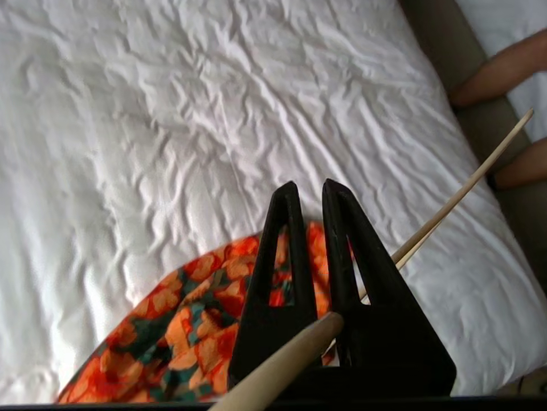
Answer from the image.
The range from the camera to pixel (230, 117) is 0.75 m.
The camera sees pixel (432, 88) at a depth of 0.91 m.
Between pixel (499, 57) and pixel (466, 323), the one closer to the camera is pixel (466, 323).
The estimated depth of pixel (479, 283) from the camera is 0.76 m.
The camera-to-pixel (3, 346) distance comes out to 0.54 m.
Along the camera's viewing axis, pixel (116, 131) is 0.69 m out.
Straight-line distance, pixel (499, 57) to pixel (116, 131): 1.27 m.
